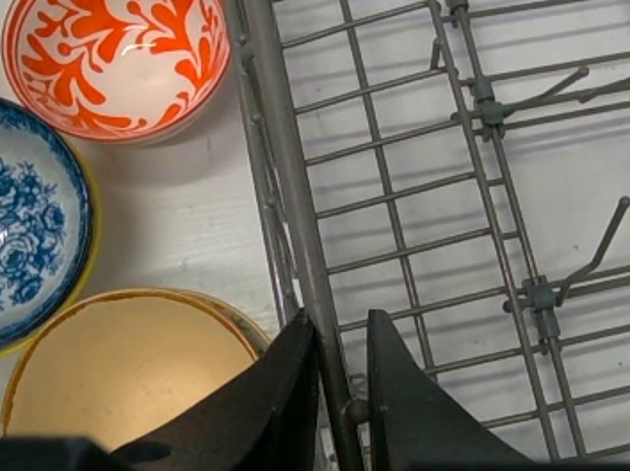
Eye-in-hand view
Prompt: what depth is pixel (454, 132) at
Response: 39.0 cm

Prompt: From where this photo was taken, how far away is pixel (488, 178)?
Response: 38.2 cm

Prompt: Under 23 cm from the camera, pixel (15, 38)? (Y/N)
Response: N

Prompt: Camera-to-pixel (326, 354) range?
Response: 13.6 cm

